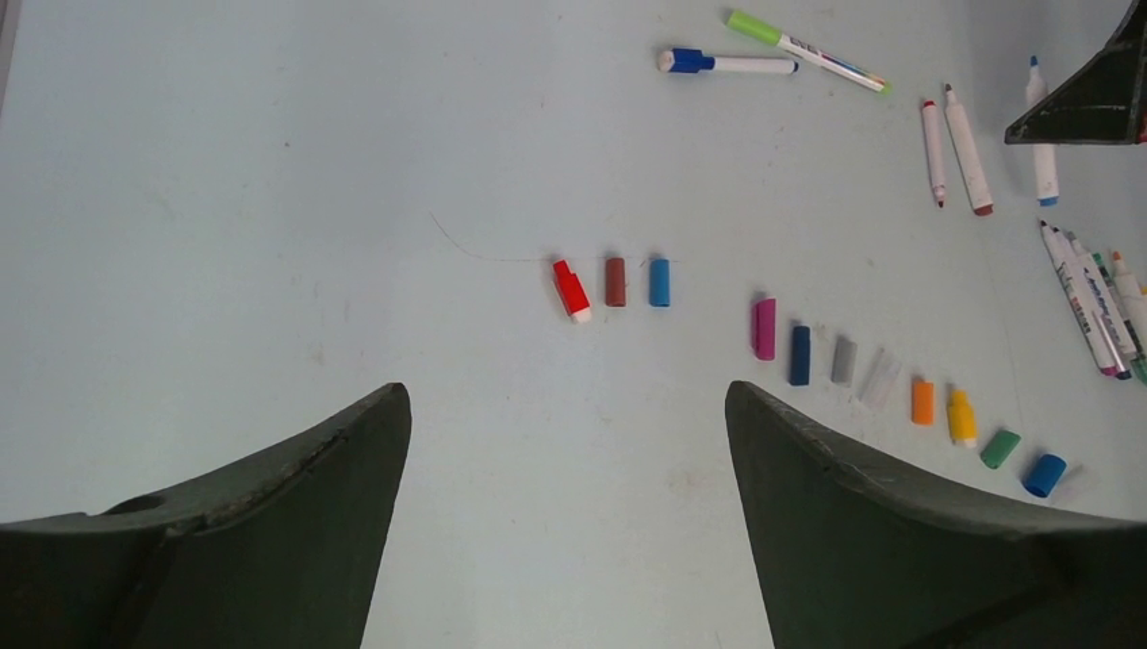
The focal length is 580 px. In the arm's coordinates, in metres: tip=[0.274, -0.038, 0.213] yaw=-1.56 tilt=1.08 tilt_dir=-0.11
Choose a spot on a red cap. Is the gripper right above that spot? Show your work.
Red cap: pixel (571, 291)
Where the gripper would land: (498, 419)
Error right in the image ≈ 0.043 m
Error up in the image ≈ 0.078 m
Image right, in the arm's axes = (cos(yaw), sin(yaw)) = (cos(-1.56), sin(-1.56)) = (0.011, -1.000)
Image up, in the arm's axes = (-sin(yaw), cos(yaw)) = (1.000, 0.011)
Move = error right * image right + error up * image up = 0.043 * (0.011, -1.000) + 0.078 * (1.000, 0.011) = (0.078, -0.042) m
New position = tip + move = (0.274, -0.038) + (0.078, -0.042) = (0.352, -0.080) m
Distance to move = sqrt(0.078^2 + (-0.042)^2) = 0.089 m
Lined up (within 0.02 m)? 0.089 >= 0.02, so no
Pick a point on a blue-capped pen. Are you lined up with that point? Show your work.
Blue-capped pen: pixel (679, 60)
Where the gripper would land: (498, 419)
Error right in the image ≈ 0.120 m
Error up in the image ≈ 0.246 m
Image right, in the arm's axes = (cos(yaw), sin(yaw)) = (cos(-1.56), sin(-1.56)) = (0.011, -1.000)
Image up, in the arm's axes = (-sin(yaw), cos(yaw)) = (1.000, 0.011)
Move = error right * image right + error up * image up = 0.120 * (0.011, -1.000) + 0.246 * (1.000, 0.011) = (0.247, -0.117) m
New position = tip + move = (0.274, -0.038) + (0.247, -0.117) = (0.521, -0.155) m
Distance to move = sqrt(0.247^2 + (-0.117)^2) = 0.273 m
Lined up (within 0.02 m)? 0.273 >= 0.02, so no
